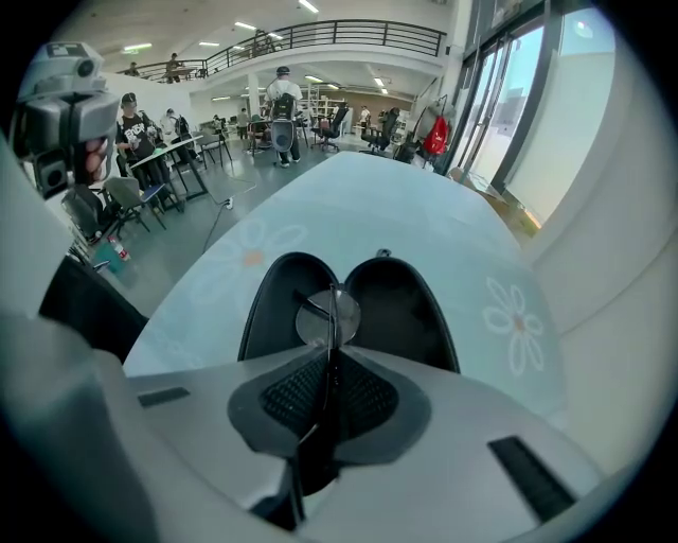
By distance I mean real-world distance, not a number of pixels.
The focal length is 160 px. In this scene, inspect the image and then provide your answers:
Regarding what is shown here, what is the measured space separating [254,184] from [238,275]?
2.37m

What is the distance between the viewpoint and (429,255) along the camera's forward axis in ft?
0.69

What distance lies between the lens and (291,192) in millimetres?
289

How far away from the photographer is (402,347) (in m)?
0.12

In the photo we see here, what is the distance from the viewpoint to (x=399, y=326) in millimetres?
126

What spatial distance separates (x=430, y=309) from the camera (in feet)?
0.35

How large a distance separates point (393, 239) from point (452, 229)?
5.97 inches

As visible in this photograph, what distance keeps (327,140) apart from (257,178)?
2.23m

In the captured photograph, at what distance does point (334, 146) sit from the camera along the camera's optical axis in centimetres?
334.4

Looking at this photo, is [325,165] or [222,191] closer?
[325,165]

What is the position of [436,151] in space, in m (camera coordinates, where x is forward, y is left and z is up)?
(1.968, -1.596, 1.855)

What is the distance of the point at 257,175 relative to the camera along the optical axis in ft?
7.00

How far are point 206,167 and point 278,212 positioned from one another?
155.51 inches

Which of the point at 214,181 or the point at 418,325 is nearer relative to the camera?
the point at 418,325

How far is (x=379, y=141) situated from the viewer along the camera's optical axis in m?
2.83

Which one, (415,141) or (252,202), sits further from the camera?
(415,141)

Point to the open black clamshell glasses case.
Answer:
(408, 319)

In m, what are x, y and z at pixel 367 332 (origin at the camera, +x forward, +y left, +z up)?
(0.134, -0.027, -0.058)
